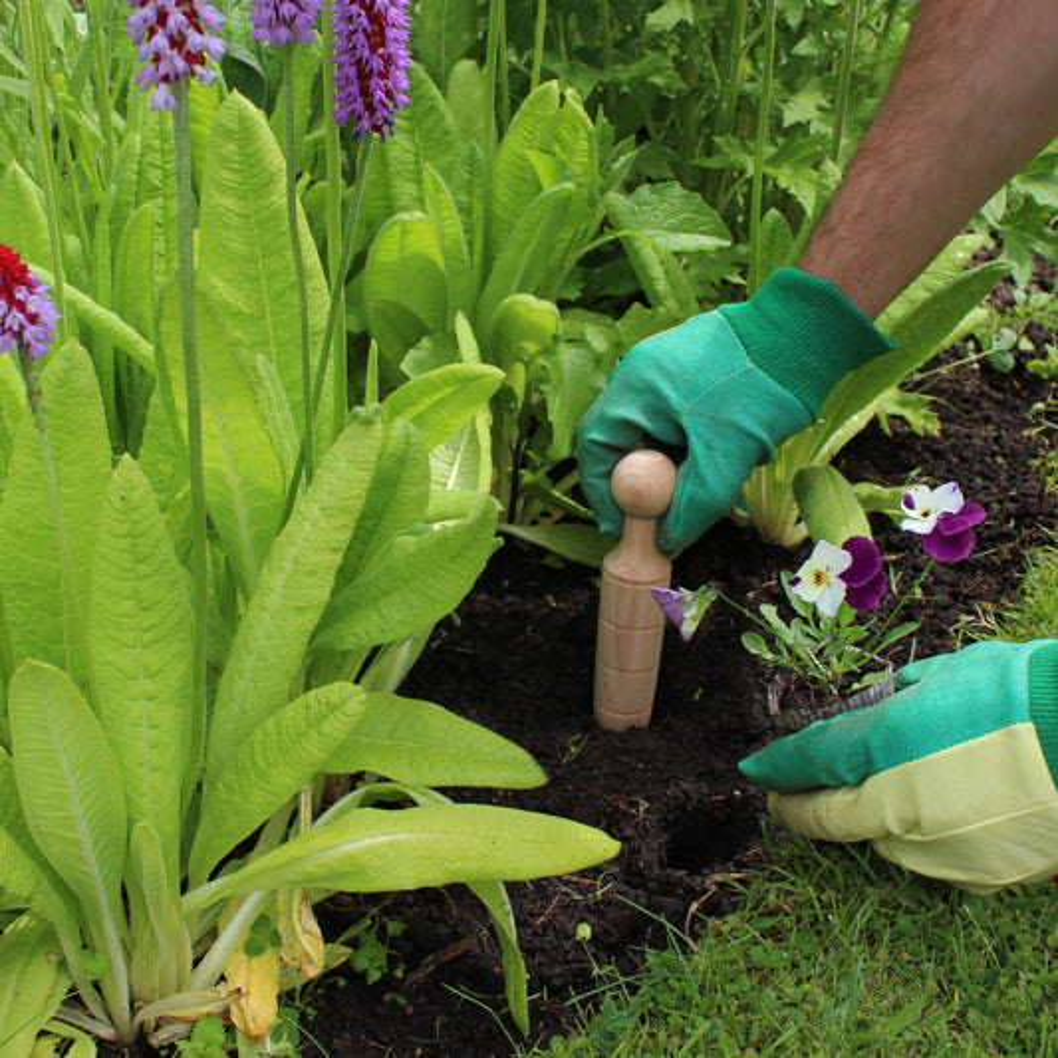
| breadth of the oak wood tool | 3.8 cm |
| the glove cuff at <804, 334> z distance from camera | 107.1 cm |
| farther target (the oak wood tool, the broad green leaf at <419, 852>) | the oak wood tool |
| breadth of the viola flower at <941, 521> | 4.3 cm |
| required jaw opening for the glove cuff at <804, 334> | 9.1 cm |
